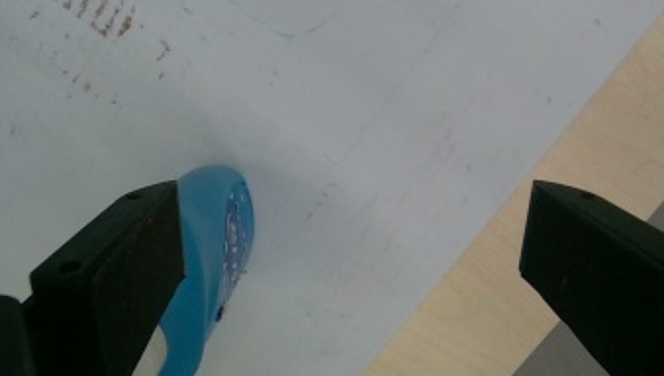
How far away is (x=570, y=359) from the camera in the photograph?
1133 millimetres

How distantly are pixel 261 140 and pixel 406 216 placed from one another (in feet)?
0.42

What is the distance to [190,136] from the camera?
320 mm

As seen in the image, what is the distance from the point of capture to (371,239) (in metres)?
0.34

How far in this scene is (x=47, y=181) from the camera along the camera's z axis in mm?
321

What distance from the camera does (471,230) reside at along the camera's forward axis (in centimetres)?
34.3

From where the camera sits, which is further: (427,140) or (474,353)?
(474,353)

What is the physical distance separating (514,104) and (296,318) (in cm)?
23.9

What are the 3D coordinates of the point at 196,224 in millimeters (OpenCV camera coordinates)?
(-66, 18, 205)

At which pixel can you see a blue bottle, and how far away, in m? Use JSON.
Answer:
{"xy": [224, 263], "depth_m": 0.228}

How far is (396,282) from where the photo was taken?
347 millimetres

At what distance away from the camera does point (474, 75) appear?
323 millimetres

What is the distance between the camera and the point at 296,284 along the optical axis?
0.34 metres

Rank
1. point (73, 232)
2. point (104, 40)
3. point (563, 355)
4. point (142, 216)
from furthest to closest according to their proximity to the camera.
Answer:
1. point (563, 355)
2. point (73, 232)
3. point (104, 40)
4. point (142, 216)

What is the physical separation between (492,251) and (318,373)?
0.18m

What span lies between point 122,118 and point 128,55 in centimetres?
4.7

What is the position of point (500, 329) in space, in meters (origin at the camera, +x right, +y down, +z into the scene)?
(0.147, 0.124, 0.380)

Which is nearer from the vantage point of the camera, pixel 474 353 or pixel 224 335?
pixel 224 335
